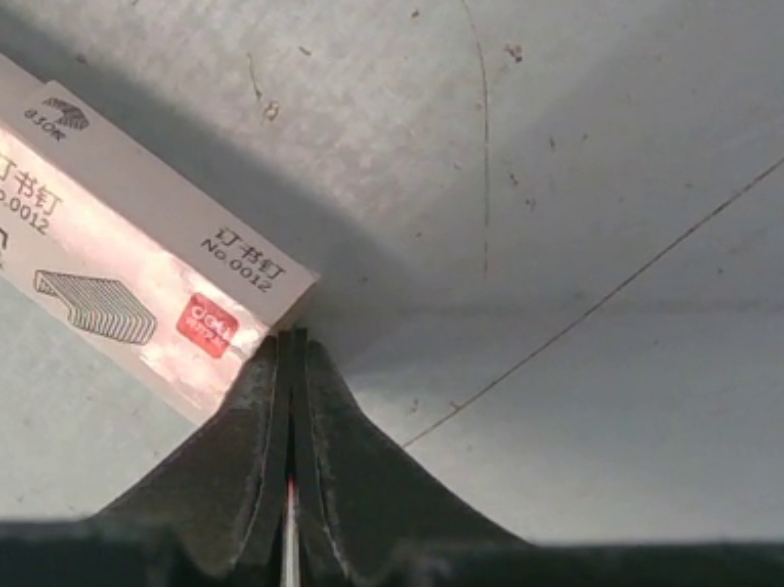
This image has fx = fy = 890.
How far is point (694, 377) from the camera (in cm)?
12.6
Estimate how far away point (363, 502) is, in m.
0.080
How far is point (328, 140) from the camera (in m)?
0.132
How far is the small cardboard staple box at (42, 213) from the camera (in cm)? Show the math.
Physical size ≈ 3.0 cm
Edge pixels: (0, 273), (107, 123)
Apparent size = √((107 - 0)² + (273 - 123)²) = 184 px
Distance from the camera = focal length · physical size / apparent size = 890 · 3.0 / 184 = 14.5 cm
